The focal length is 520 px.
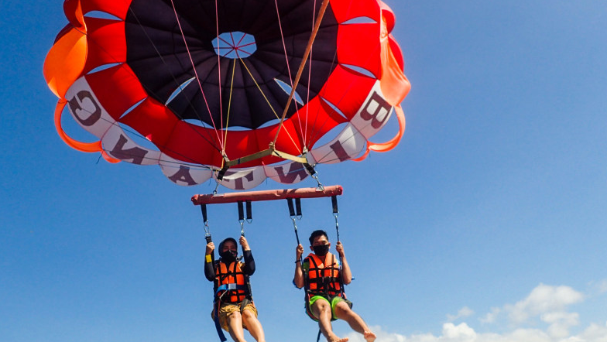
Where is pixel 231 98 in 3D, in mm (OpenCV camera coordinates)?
(-1257, -1257, 8988)

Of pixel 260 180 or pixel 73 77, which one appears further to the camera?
pixel 260 180

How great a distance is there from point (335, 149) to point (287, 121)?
3.27 feet

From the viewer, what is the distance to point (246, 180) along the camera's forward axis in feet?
30.0

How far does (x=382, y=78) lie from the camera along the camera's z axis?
7895 mm

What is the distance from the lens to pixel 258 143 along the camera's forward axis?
30.2 ft

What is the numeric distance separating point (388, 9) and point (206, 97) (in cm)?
332

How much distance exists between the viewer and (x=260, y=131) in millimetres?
9177

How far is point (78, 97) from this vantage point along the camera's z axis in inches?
301

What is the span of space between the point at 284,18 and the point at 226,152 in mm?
2613

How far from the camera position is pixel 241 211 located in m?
7.23

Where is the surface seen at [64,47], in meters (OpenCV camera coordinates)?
(-3.25, -1.68, 7.03)

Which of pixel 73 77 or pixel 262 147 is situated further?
pixel 262 147

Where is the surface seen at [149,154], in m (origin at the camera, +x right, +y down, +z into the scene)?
(-2.51, -0.27, 8.48)

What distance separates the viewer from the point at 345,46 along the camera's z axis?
26.9 ft

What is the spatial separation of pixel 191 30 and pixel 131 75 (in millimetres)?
1195

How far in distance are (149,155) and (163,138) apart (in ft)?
1.30

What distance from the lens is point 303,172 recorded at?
9.33 m

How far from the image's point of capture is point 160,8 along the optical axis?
7394mm

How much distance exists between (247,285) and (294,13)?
4.01 meters

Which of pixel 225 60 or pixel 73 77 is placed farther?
pixel 225 60
